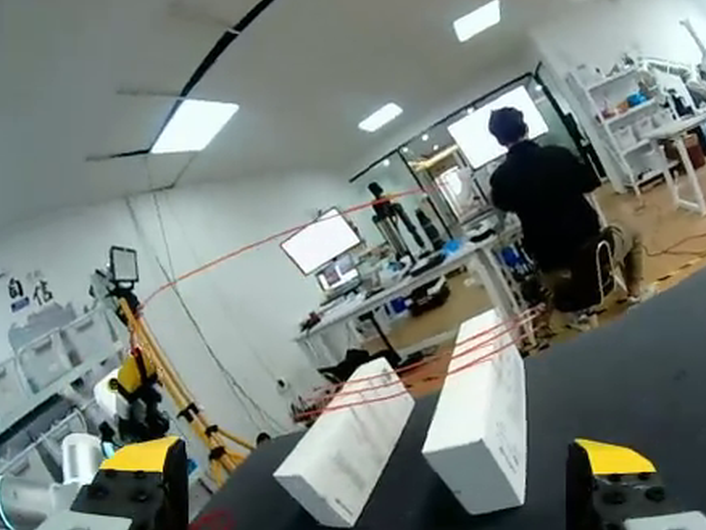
1. What distance is the point at (297, 292) from the camera at?
3.88 metres
2. Please give distance of the point at (297, 292) from the point at (342, 237).
1.41 metres
3. What is the distance between the camera and the point at (278, 398)?
2.87 metres
4. Seen from the camera, which is farther off, the point at (427, 342) or the point at (358, 506)?
the point at (427, 342)
5. closer one? the point at (413, 49) / the point at (105, 232)
the point at (105, 232)
6. distance camera the point at (342, 237)
2.70 metres
7. How far does the point at (413, 49) sit from the point at (105, 232)?
3.39 metres
